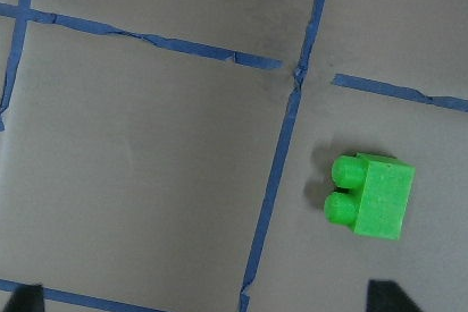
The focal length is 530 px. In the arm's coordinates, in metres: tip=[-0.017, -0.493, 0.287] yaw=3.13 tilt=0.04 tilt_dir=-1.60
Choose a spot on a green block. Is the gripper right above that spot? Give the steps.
Green block: at (369, 200)
Where the gripper would land: (178, 145)
Offset right in the image ~ 0.152 m
Offset up in the image ~ -0.042 m
Image right, in the arm's axes = (cos(yaw), sin(yaw)) = (cos(3.13), sin(3.13)) = (-1.000, 0.012)
Image up, in the arm's axes = (-sin(yaw), cos(yaw)) = (-0.012, -1.000)
Move = offset right * image right + offset up * image up = 0.152 * (-1.000, 0.012) + (-0.042) * (-0.012, -1.000) = (-0.151, 0.044) m
Goal = tip + move = (-0.017, -0.493) + (-0.151, 0.044) = (-0.168, -0.449) m
Length of the move = sqrt((-0.151)**2 + 0.044**2) = 0.157 m
Lined up (within 0.02 m)? 0.157 >= 0.02, so no
